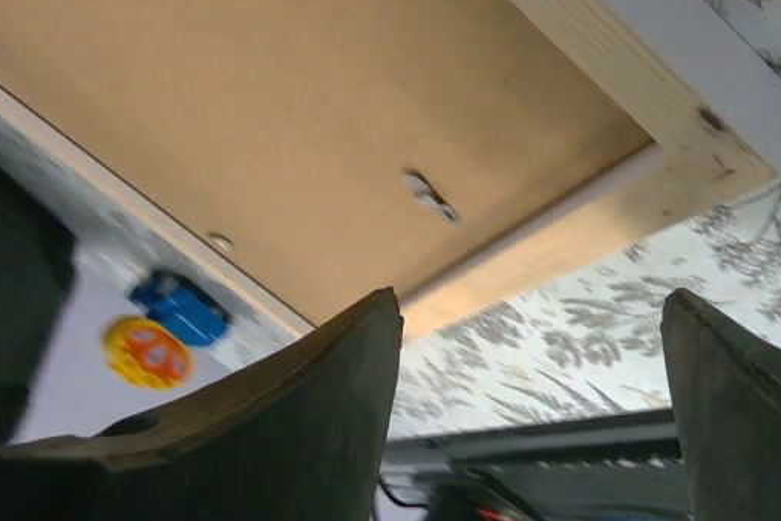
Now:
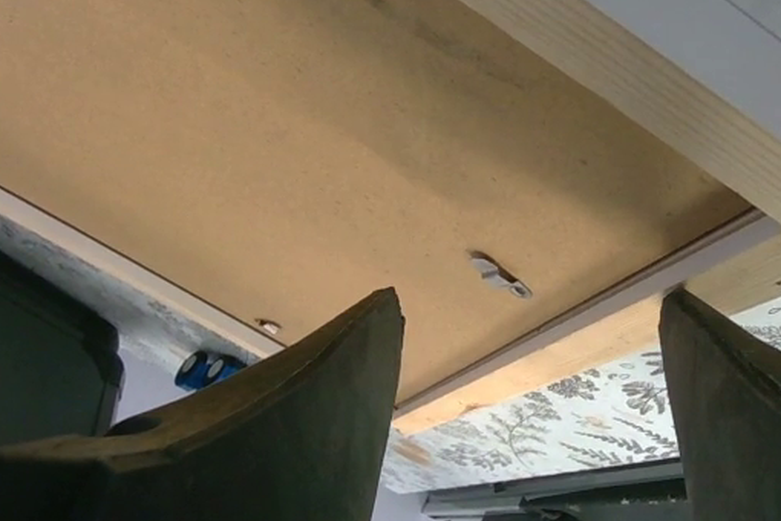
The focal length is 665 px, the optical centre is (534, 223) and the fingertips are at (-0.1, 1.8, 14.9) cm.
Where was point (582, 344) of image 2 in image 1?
[499, 271]
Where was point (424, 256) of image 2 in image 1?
[365, 172]
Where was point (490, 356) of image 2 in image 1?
[420, 287]
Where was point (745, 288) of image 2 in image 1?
[638, 218]
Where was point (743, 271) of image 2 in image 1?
[636, 199]
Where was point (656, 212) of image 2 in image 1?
[568, 138]
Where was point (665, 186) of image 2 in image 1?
[576, 111]
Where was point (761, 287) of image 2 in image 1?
[651, 216]
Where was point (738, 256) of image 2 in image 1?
[633, 184]
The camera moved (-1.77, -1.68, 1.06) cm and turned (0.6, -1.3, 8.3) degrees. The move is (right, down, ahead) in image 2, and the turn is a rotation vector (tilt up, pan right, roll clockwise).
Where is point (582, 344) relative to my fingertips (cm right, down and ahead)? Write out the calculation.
In image 1: (499, 271)
Lens distortion: small
Corrected for the turn = (499, 271) rotated by (-0.6, 1.3, -8.3) degrees = (522, 281)
Shift in y = 281 - 344 = -63 px
Pixels from centre = 281 - 223 = 58 px
Depth = (focal length * move down - pixels from centre * move ahead) / shift = (665 * (-1.68) - 58 * 1.06) / (-63) = (-1117.2 - 61.48) / (-63) = -1178.68 / (-63) = 18.7 cm
Right of the camera = (x - centre x) * depth / focal length = (582 - 534) * 18.7 / 665 = 1.3 cm
Down from the camera = (y - centre y) * depth / focal length = (344 - 223) * 18.7 / 665 = 3.4 cm
From the fingertips = (right, down, depth) - fingertips = (1.3, 3.4, 18.7) - (-0.1, 1.8, 14.9) = (1.4, 1.6, 3.8) cm
Would the fingertips close on that exact spot? no
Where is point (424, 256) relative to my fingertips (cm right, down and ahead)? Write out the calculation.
In image 1: (365, 172)
Lens distortion: small
Corrected for the turn = (365, 172) rotated by (-0.6, 1.3, -8.3) degrees = (376, 203)
Shift in y = 203 - 256 = -53 px
Pixels from centre = 203 - 223 = -20 px
Depth = (focal length * move down - pixels from centre * move ahead) / shift = (665 * (-1.68) - (-20) * 1.06) / (-53) = (-1117.2 - (-21.2)) / (-53) = -1096 / (-53) = 20.7 cm
Right of the camera = (x - centre x) * depth / focal length = (424 - 534) * 20.7 / 665 = -3.4 cm
Down from the camera = (y - centre y) * depth / focal length = (256 - 223) * 20.7 / 665 = 1.0 cm
From the fingertips = (right, down, depth) - fingertips = (-3.4, 1.0, 20.7) - (-0.1, 1.8, 14.9) = (-3.3, -0.8, 5.8) cm
Would the fingertips close on that exact spot? no
